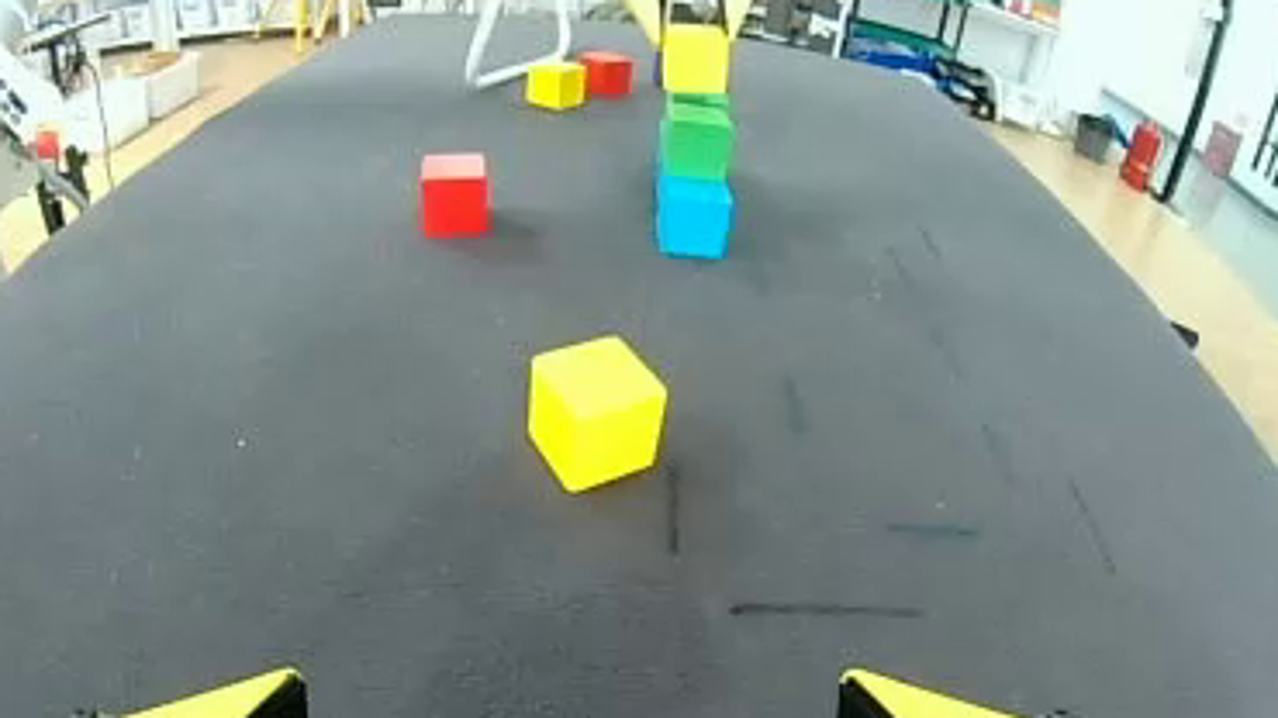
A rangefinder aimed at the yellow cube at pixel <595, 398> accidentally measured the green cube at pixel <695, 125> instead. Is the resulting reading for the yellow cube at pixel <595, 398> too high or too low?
too high
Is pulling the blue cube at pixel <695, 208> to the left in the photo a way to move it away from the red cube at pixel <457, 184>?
no
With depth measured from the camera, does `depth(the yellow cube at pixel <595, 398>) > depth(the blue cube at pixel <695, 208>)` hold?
no
